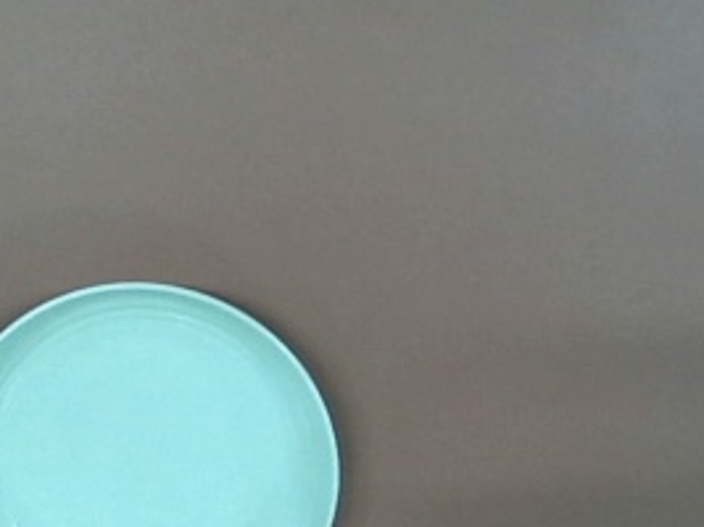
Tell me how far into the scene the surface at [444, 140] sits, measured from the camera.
51.2cm

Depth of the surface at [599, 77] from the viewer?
51.4cm

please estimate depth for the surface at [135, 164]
50.0cm

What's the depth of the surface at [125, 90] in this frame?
49.5cm

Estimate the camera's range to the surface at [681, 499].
54.5cm

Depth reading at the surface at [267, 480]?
52.1cm

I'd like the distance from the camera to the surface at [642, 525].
54.5cm

